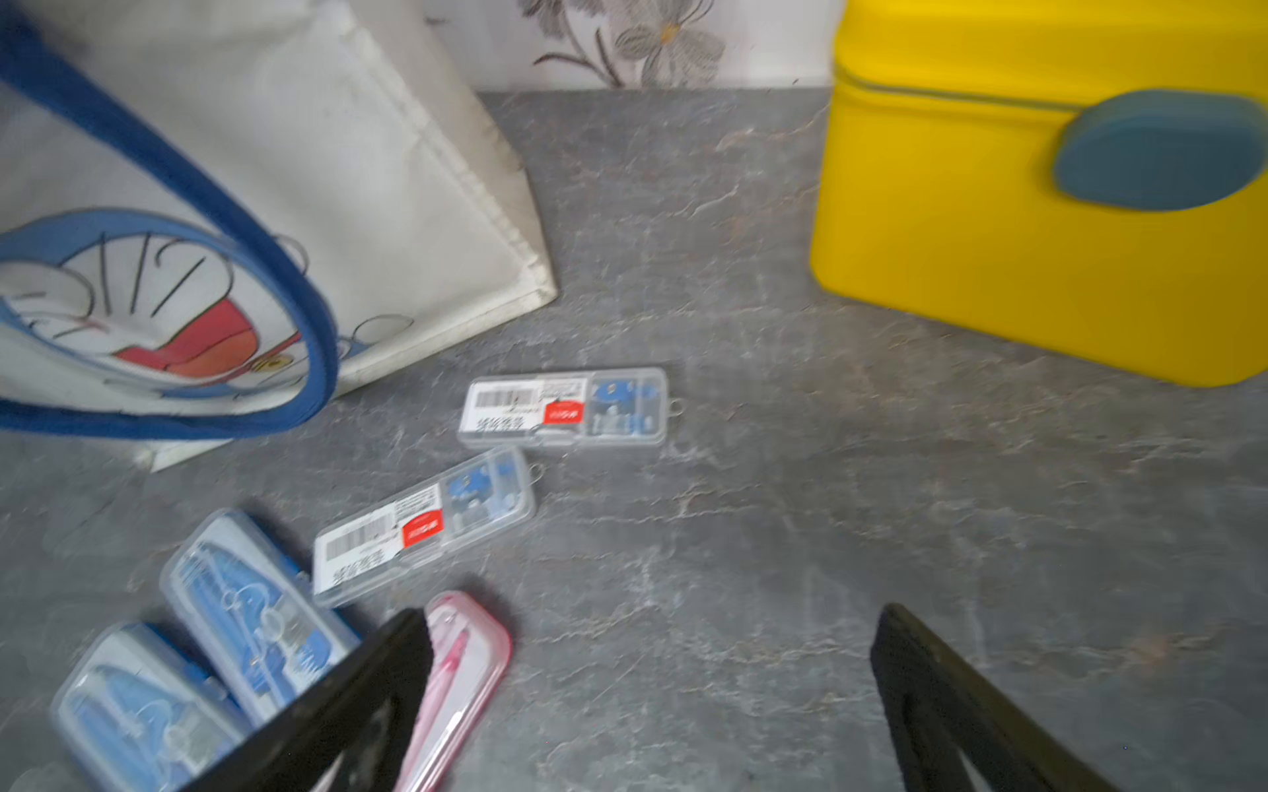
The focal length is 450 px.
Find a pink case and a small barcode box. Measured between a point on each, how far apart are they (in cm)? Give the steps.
Pink case: pixel (469, 639), depth ≈ 22.0 cm
Small barcode box: pixel (561, 408), depth ≈ 26.0 cm
Difference in the image plane ≈ 11.1 cm
Depth difference = 26.0 - 22.0 = 4.0 cm
Distance = √(difference in the image plane² + depth difference²) = √(11.1² + 4.0²) = 11.8 cm
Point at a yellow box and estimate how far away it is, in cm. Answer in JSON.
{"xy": [953, 235], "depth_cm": 19.4}
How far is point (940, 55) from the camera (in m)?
0.145
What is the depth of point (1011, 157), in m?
0.159
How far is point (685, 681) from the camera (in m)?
0.204
